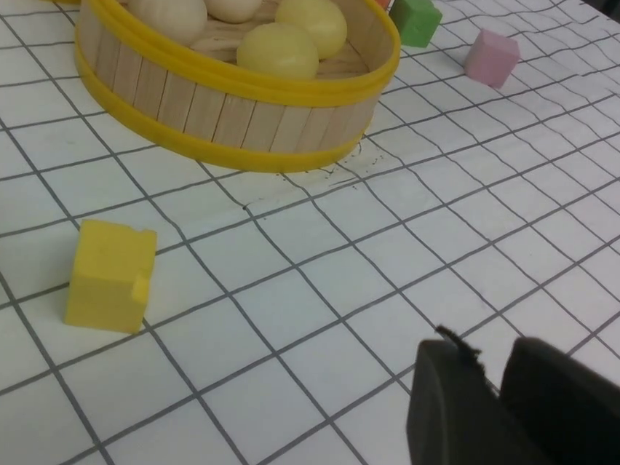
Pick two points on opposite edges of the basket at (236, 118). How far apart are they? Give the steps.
Actual size ≈ 20.6 cm
Edge pixels: (77, 62), (397, 62)
Size in the image = 397 - 77 = 320 px
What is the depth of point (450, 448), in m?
0.087
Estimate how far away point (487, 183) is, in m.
0.472
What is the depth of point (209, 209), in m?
0.369
